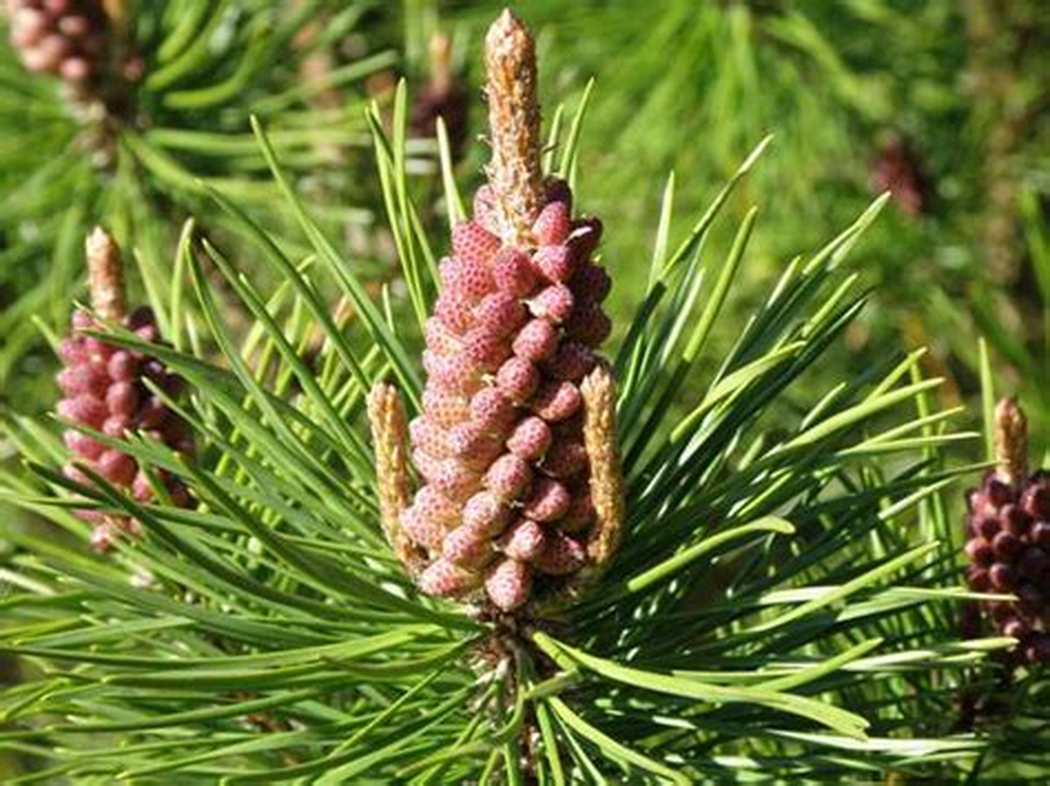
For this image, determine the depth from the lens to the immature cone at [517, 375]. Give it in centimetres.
33 cm.

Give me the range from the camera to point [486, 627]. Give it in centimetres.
35 cm.

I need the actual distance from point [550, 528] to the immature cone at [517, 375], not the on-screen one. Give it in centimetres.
2 cm.

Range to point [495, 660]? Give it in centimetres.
36 cm.

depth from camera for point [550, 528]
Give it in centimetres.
34 cm.

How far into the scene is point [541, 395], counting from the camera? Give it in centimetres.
33 cm.

